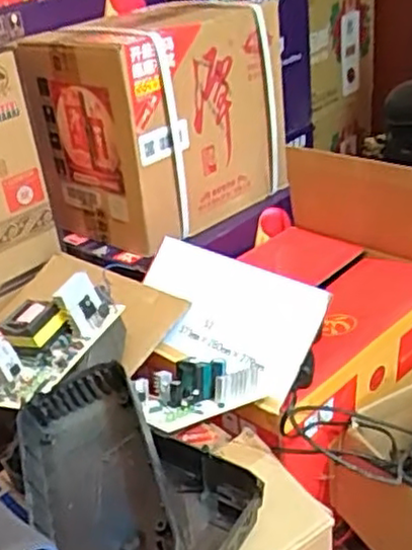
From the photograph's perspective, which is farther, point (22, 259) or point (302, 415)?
point (22, 259)

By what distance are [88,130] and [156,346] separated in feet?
1.049

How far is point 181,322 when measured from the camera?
838mm

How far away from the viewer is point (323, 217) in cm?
105.1

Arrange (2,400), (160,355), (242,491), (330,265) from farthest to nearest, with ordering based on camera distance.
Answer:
(330,265) → (160,355) → (2,400) → (242,491)

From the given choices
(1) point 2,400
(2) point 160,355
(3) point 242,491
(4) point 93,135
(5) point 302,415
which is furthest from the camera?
(4) point 93,135

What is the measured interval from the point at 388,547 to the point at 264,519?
0.243m

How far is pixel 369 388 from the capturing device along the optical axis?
34.05 inches

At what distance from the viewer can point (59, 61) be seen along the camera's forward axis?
2.951 feet

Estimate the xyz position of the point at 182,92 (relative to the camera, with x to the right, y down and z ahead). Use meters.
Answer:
(-0.031, -0.240, 0.922)

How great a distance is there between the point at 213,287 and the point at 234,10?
0.401 meters

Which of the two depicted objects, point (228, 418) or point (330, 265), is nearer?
point (228, 418)

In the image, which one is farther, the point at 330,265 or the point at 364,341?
the point at 330,265

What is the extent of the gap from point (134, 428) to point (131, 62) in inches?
18.44

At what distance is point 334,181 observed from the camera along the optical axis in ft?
3.272

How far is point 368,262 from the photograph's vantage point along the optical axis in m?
1.002

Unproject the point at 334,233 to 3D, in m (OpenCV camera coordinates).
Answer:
(0.193, -0.062, 1.048)

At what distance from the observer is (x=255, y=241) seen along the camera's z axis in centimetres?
109.0

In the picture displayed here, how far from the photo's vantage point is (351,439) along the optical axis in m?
0.813

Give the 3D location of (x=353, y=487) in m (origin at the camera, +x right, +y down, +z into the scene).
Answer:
(0.176, 0.254, 0.812)

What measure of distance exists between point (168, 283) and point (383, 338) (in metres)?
0.276

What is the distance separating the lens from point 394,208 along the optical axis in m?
0.946

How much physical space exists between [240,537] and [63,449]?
0.557ft
